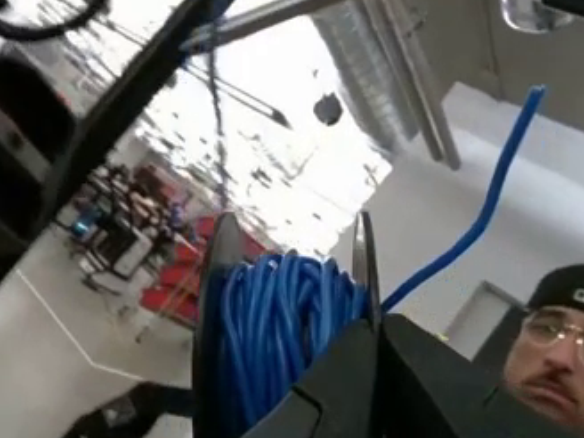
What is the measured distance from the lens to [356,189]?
13.602ft

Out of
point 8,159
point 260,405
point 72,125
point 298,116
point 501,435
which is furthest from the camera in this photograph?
point 298,116

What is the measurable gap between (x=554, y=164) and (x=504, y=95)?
0.592m

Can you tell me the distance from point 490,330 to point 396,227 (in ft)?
2.913

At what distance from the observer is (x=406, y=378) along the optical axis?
0.258 ft

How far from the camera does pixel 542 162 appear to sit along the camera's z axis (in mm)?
3524

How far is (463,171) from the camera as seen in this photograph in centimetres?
370.9

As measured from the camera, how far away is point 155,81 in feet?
2.008

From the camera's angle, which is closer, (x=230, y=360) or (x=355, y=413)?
(x=355, y=413)

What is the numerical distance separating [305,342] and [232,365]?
0.015 meters

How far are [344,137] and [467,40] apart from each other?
3.782 feet

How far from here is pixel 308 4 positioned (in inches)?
22.78

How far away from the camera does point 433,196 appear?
3.732 metres

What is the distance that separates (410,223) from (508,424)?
375.6cm

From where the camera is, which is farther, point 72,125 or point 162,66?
point 162,66

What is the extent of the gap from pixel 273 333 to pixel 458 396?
0.052 m

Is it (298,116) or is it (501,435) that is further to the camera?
(298,116)

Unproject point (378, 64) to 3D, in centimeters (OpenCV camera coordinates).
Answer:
(55.1, -97.5, 366.9)

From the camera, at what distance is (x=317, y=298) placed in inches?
4.69

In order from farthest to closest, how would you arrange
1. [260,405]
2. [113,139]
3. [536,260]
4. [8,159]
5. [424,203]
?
[424,203], [536,260], [113,139], [8,159], [260,405]

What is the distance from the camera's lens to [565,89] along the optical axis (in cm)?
334.6

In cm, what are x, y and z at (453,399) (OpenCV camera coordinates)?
(1.9, 2.2, 6.8)

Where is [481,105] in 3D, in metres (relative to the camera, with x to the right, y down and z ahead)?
(1.254, -0.745, 3.776)
